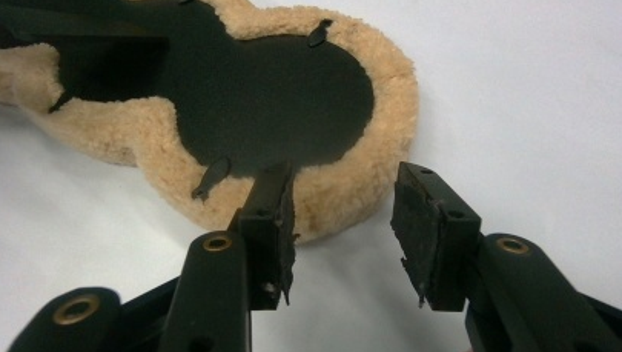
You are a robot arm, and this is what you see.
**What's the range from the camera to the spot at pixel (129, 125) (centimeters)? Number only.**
14.3

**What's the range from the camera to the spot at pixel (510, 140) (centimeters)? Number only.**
16.4

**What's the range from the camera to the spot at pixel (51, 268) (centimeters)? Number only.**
14.3

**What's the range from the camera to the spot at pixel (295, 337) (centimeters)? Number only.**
12.4

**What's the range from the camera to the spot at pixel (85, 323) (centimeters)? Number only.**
5.3

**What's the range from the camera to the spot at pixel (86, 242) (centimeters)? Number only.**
14.8

